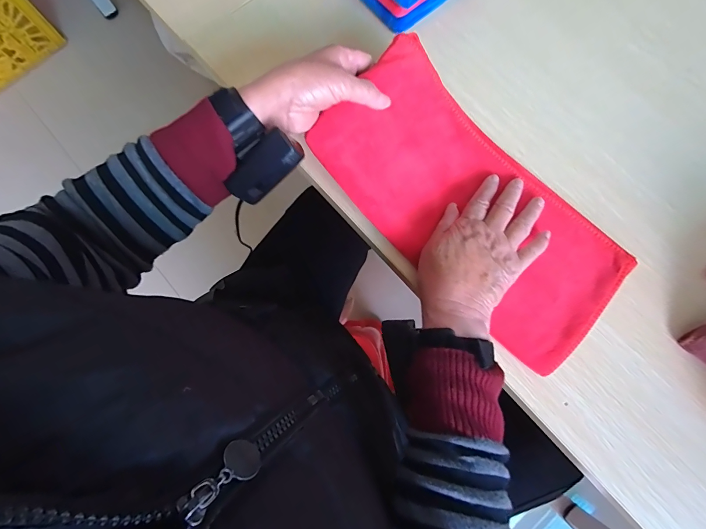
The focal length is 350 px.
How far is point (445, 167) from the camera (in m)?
0.328
